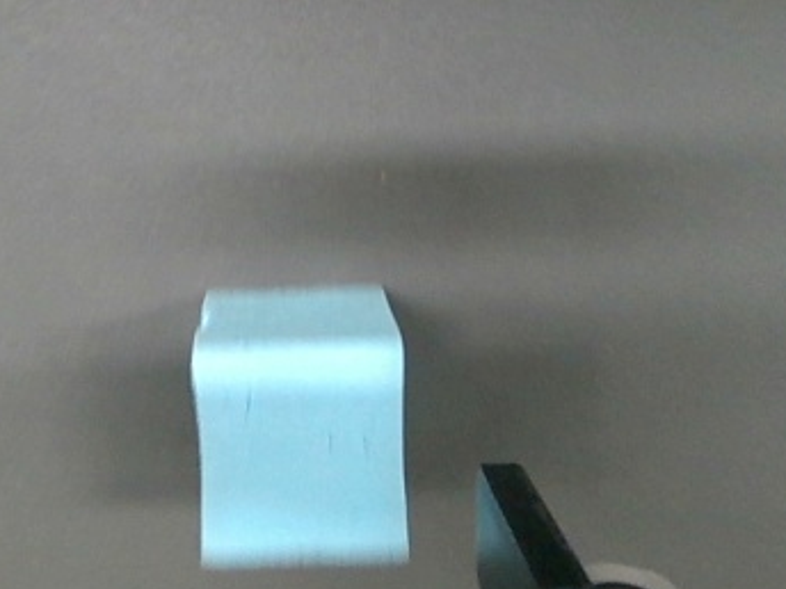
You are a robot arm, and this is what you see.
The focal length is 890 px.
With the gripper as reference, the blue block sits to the right.
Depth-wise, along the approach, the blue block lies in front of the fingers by sixty-six millimetres.
